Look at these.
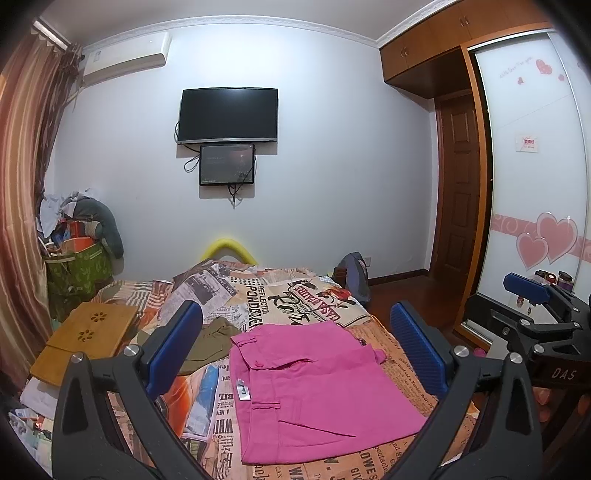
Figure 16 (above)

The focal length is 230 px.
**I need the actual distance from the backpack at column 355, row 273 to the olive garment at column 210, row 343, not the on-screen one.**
1.43 metres

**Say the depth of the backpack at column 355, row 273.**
1.80 metres

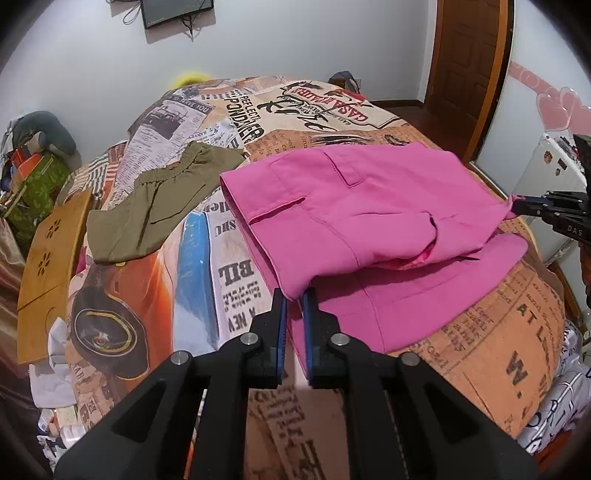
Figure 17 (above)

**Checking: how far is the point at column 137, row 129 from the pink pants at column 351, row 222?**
0.69 metres

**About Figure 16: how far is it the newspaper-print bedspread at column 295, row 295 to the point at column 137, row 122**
1.73 metres

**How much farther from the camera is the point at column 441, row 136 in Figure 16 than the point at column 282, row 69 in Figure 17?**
0.68 metres

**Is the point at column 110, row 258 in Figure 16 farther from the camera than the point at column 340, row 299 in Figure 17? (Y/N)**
Y

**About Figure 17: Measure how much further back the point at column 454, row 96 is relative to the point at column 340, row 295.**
1.27 metres

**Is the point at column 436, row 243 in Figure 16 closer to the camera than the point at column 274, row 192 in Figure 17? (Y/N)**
N

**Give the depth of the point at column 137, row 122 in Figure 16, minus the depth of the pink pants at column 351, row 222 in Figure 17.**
1.13 metres

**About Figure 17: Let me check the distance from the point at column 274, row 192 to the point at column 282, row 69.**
1.53 metres

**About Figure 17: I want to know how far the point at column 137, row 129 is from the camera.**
0.50 metres

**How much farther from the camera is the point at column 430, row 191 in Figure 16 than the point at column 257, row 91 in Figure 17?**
1.61 metres

